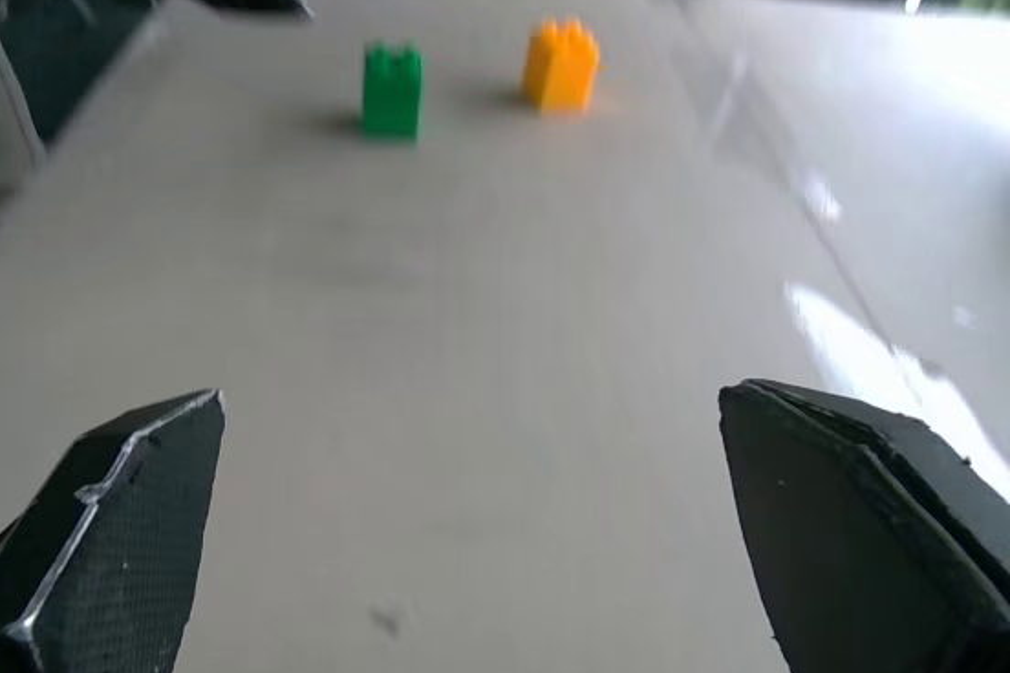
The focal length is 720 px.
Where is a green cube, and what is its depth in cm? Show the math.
Position in the image: (394, 72)
Opposite edges: (389, 135), (395, 49)
Size in pixels = √((395 - 389)² + (135 - 49)²) = 86 px
True size ≈ 4.5 cm
Distance = focal length × true size / size in pixels = 720 × 4.5 / 86 = 37.7 cm
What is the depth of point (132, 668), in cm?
7.0
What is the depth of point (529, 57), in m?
0.434
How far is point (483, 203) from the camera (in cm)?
35.8
